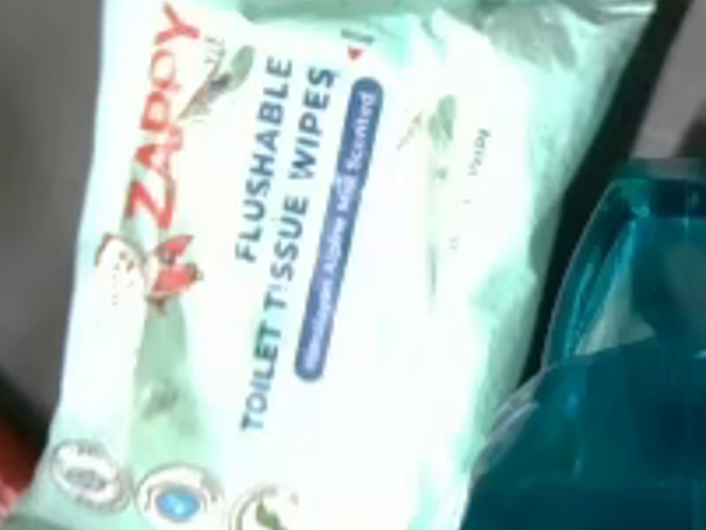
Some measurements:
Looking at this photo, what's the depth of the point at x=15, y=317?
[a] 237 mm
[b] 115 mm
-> a
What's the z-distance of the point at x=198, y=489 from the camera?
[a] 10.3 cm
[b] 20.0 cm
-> b
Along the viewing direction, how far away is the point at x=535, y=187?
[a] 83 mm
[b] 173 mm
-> b
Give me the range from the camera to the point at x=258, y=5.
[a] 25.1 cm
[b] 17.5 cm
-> b
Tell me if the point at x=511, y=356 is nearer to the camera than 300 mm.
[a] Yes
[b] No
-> a
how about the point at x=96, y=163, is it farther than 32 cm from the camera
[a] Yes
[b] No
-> b
